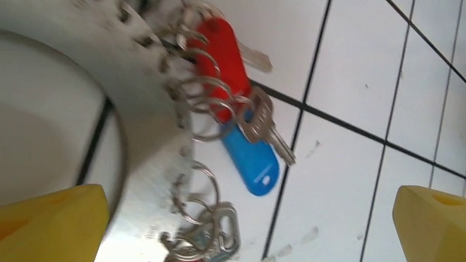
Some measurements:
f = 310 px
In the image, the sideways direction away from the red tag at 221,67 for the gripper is right.
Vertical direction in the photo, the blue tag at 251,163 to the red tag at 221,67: up.
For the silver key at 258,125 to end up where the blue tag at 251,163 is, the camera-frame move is 0.1 inches to the left, 0.7 inches down and 0.0 inches forward.
